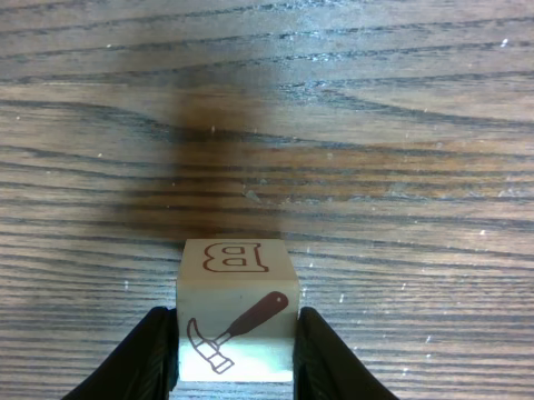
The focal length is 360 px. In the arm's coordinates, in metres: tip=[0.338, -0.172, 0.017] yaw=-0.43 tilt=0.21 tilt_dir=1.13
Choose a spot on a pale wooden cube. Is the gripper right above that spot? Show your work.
Pale wooden cube: pixel (238, 282)
Going straight down, the gripper lands at: (220, 328)
Gap right in the picture ≈ 0.005 m
Gap up in the picture ≈ 0.016 m
Picture right, in the arm's axes = (cos(yaw), sin(yaw)) = (cos(-0.43), sin(-0.43)) = (0.909, -0.417)
Picture up, in the arm's axes = (-sin(yaw), cos(yaw)) = (0.417, 0.909)
Move = gap right × picture right + gap up × picture up = 0.005 × (0.909, -0.417) + 0.016 × (0.417, 0.909) = (0.011, 0.012) m
Goal = tip + move = (0.338, -0.172) + (0.011, 0.012) = (0.349, -0.160) m
Length of the move = √(0.011² + 0.012²) = 0.016 m
Lined up (within 0.02 m)? 0.016 < 0.02, so yes
